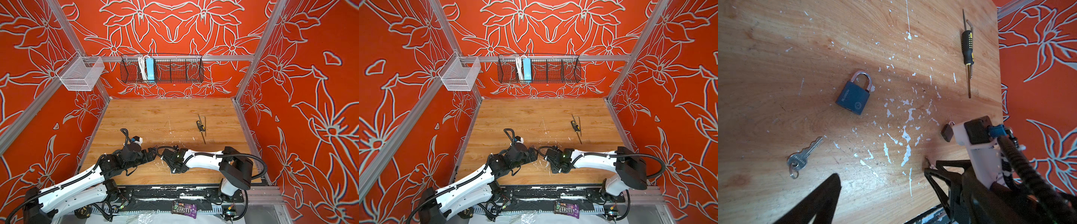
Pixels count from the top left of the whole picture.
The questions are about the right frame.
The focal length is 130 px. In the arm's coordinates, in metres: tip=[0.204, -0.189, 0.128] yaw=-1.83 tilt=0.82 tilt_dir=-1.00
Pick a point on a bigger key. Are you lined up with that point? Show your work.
Bigger key: at (803, 154)
Going straight down, the gripper lands at: (853, 151)
Gap right in the image ≈ -0.059 m
Gap up in the image ≈ 0.003 m
Image right, in the arm's axes = (cos(yaw), sin(yaw)) = (cos(-1.83), sin(-1.83)) = (-0.256, -0.967)
Image up, in the arm's axes = (-sin(yaw), cos(yaw)) = (0.967, -0.256)
Move = gap right × image right + gap up × image up = -0.059 × (-0.256, -0.967) + 0.003 × (0.967, -0.256) = (0.018, 0.056) m
New position = tip + move = (0.204, -0.189) + (0.018, 0.056) = (0.222, -0.133) m
Distance to move = √(0.018² + 0.056²) = 0.059 m
Lined up (within 0.02 m)? 0.059 ≥ 0.02, so no
